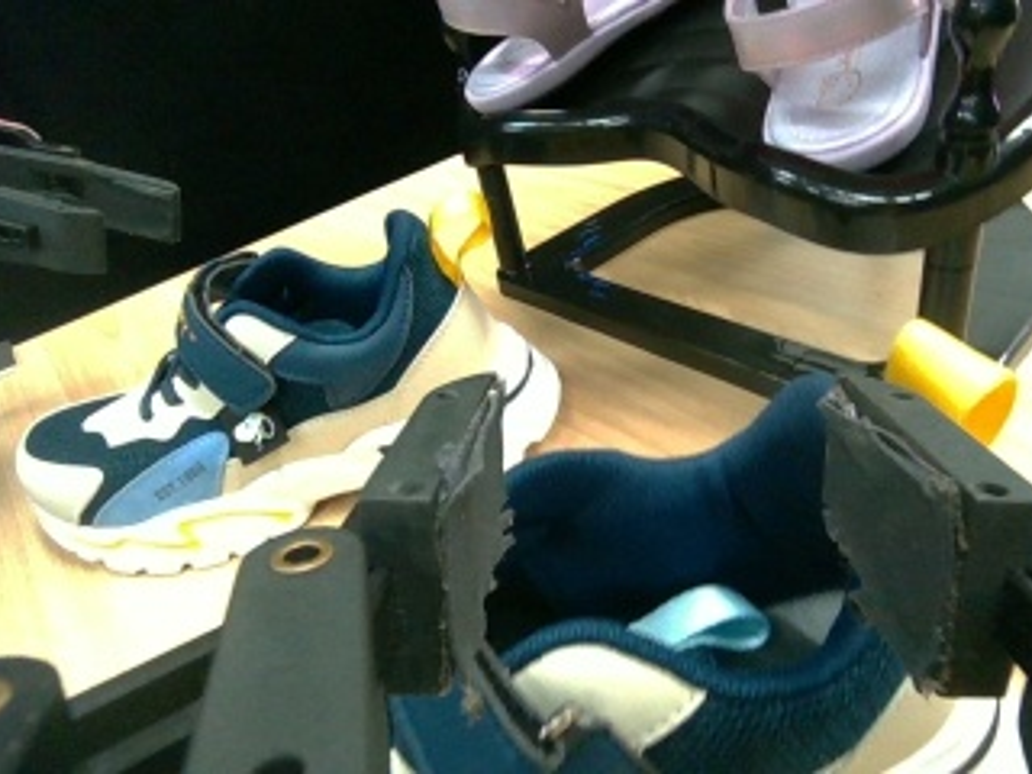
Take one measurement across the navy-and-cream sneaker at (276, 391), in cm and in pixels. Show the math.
Actual size ~ 19.5 cm
Endpoints: (19, 478), (490, 319)
Apparent size = sqrt((490 - 19)**2 + (478 - 319)**2) = 497 px
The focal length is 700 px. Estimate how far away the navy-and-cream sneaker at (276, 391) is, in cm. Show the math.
Distance from the camera = focal length * actual size / apparent size = 700 * 19.5 / 497 = 27.5 cm
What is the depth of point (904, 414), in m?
0.086
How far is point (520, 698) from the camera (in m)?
0.110
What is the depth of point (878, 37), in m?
0.197
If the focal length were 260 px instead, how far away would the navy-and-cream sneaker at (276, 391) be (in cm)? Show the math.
Distance from the camera = focal length * actual size / apparent size = 260 * 19.5 / 497 = 10.2 cm
